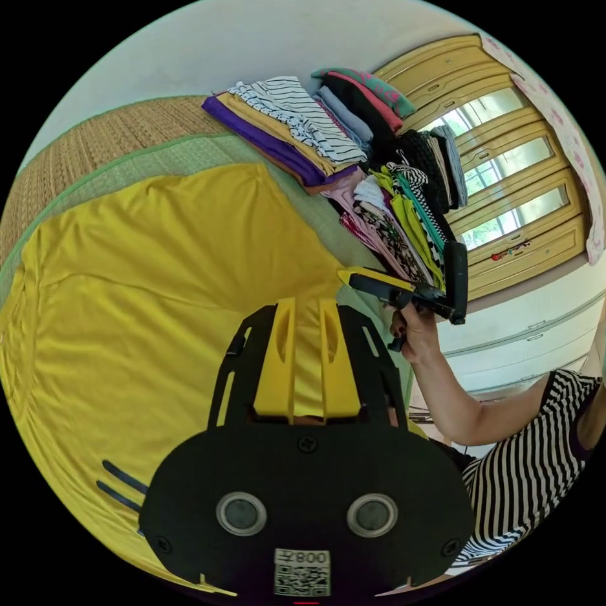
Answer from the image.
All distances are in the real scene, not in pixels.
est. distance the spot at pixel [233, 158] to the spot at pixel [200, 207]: 13.0 cm
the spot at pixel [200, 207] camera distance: 19.3 cm
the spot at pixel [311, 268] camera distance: 28.7 cm
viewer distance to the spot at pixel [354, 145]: 32.7 cm
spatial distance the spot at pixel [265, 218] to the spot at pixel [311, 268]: 10.6 cm
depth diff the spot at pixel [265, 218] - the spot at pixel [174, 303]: 9.0 cm
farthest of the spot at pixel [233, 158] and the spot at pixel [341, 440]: The spot at pixel [233, 158]
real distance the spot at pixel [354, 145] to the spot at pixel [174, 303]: 48.4 cm
